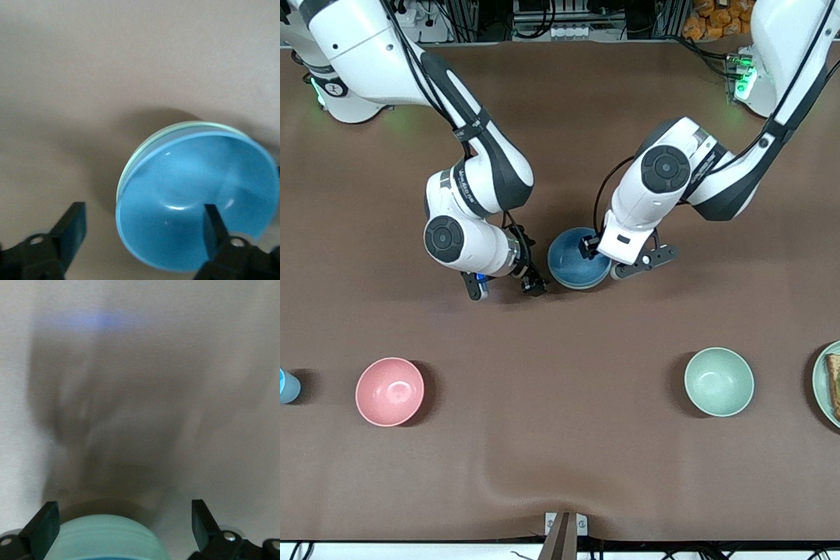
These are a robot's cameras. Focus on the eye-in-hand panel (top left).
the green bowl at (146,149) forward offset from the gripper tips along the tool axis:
1.3 cm
